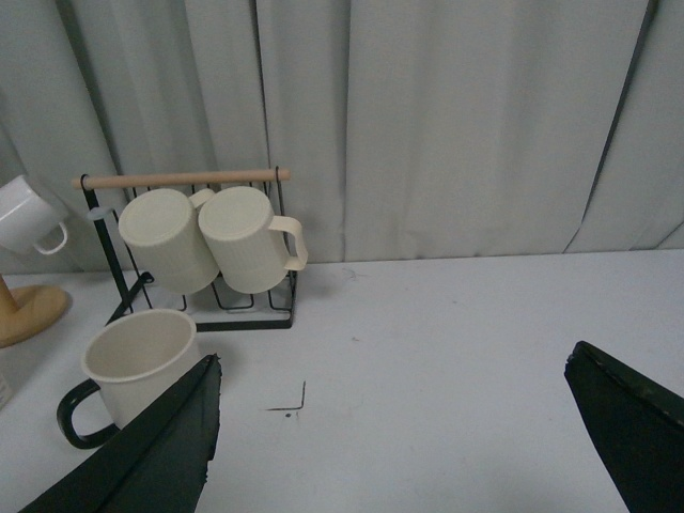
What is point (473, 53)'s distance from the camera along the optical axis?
47.1 centimetres

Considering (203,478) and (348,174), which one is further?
(348,174)

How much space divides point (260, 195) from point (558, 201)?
0.412m

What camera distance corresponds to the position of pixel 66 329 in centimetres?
53.5

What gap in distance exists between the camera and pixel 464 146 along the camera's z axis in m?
0.535

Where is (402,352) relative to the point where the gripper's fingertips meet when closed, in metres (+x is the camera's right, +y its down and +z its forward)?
(0.060, 0.080, 0.382)

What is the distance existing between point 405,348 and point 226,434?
212mm

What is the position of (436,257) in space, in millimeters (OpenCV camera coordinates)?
(144, -7, 654)

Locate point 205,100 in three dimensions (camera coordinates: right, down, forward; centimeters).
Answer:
(-15.8, -18.5, 48.8)

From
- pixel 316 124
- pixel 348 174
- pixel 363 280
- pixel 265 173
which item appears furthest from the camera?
pixel 363 280

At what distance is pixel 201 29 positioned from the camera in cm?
44.3

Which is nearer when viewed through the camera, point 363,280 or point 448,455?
point 448,455

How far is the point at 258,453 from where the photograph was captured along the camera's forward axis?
375 millimetres

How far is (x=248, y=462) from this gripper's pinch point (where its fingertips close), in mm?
321

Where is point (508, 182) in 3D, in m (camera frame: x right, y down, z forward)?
(0.222, -0.107, 0.569)

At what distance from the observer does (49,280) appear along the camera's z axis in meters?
0.637

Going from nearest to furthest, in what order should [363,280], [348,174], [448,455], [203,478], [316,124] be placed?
[203,478]
[448,455]
[316,124]
[348,174]
[363,280]

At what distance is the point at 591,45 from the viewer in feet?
1.537

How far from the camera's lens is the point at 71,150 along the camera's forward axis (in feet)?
1.705

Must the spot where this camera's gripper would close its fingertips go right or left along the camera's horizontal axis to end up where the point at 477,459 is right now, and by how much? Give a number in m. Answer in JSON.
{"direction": "right", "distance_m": 0.108}

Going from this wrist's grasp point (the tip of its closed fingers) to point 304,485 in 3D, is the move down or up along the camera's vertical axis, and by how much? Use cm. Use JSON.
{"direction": "down", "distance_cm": 16.3}

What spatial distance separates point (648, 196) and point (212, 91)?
0.594 metres

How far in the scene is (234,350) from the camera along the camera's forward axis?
0.494 metres

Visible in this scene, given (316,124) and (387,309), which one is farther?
(387,309)

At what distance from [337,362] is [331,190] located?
0.231m

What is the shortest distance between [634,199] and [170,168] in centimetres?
62.8

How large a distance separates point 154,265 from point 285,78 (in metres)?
0.252
